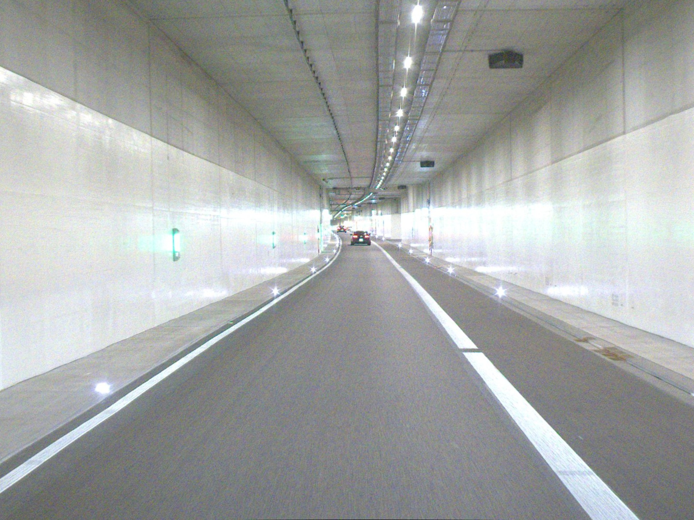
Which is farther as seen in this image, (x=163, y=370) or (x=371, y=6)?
(x=371, y=6)

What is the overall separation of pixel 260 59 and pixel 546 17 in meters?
7.17

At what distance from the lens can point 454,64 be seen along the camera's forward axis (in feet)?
101

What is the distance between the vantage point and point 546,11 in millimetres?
23377

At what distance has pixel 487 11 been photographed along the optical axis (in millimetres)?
23420

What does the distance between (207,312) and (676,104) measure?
10.8 metres

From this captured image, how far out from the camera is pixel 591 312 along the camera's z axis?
2789cm

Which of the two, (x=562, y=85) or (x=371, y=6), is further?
(x=562, y=85)

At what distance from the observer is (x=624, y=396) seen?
559 inches

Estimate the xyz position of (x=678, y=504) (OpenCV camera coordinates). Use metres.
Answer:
(1.89, 1.39, 8.45)

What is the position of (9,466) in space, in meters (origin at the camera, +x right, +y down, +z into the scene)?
(-2.17, 1.32, 9.57)

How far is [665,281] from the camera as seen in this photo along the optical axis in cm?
2128

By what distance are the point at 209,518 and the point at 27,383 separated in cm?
664

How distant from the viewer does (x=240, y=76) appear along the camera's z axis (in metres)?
32.0

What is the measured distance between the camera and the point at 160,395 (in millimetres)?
14033

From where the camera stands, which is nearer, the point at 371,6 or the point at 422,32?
the point at 371,6

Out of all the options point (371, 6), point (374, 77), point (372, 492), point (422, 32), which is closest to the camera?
point (372, 492)

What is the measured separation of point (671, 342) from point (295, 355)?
5.33 meters

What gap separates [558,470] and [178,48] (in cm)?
1724

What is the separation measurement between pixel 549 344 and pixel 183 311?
24.0 feet

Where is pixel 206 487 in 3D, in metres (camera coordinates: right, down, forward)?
(-0.85, 1.36, 8.94)

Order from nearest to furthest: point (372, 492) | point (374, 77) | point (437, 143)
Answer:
1. point (372, 492)
2. point (374, 77)
3. point (437, 143)

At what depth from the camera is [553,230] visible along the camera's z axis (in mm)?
35805
